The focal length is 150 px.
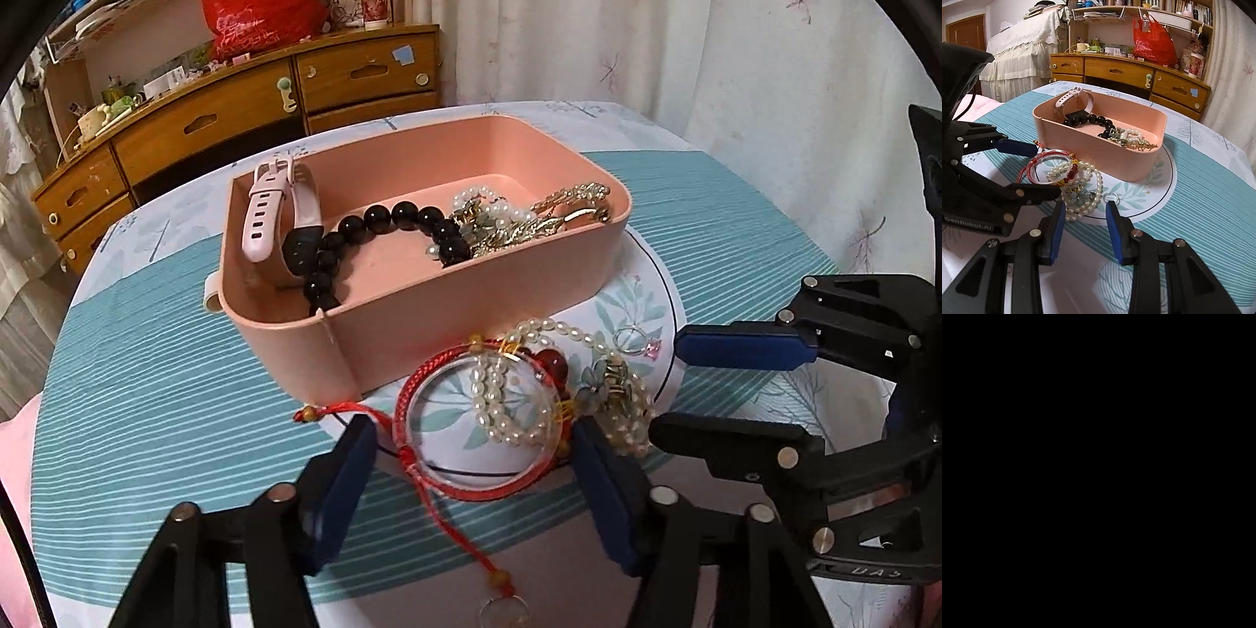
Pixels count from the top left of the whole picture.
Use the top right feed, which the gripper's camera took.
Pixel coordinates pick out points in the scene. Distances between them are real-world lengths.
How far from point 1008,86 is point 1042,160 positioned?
1.595m

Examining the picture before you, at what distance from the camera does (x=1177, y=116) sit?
328mm

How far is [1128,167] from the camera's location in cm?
15.5

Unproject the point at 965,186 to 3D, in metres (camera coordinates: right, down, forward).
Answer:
(-0.094, 0.020, 0.072)

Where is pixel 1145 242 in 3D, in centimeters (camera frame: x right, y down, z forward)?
(2.8, 4.7, 7.0)

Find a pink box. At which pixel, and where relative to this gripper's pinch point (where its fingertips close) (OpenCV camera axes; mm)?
(1108,159), offset (21, -42, 34)

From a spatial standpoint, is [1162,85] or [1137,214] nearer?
[1137,214]

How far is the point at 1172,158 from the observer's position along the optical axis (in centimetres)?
20.9

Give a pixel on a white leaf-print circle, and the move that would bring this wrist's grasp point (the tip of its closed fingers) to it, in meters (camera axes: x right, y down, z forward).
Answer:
[1157,183], offset (0.084, -0.013, 0.045)

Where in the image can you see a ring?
[1111, 197]

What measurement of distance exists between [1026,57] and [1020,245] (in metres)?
1.419

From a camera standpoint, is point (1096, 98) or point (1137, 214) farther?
point (1096, 98)

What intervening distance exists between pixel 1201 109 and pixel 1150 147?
2.712ft

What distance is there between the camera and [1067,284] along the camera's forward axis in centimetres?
8.5

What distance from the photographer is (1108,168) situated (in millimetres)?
169

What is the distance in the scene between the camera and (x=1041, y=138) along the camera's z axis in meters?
0.194

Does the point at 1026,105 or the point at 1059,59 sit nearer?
the point at 1026,105

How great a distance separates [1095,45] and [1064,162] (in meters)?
1.478

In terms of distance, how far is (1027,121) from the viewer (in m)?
0.257

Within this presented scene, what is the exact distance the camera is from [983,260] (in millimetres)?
42
